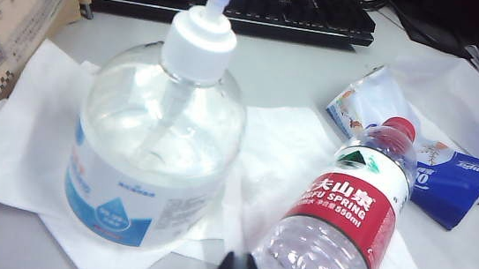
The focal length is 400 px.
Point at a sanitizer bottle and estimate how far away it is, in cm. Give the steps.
Position in the image: (160, 130)
Edges: (100, 71), (244, 113)
Size in pixels = √((244 − 100)² + (113 − 71)²) = 150 px
True size ≈ 7.3 cm
Distance = focal length × true size / size in pixels = 400 × 7.3 / 150 = 19.5 cm
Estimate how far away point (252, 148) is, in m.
0.325
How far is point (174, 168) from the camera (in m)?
0.186
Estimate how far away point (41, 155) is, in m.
0.228
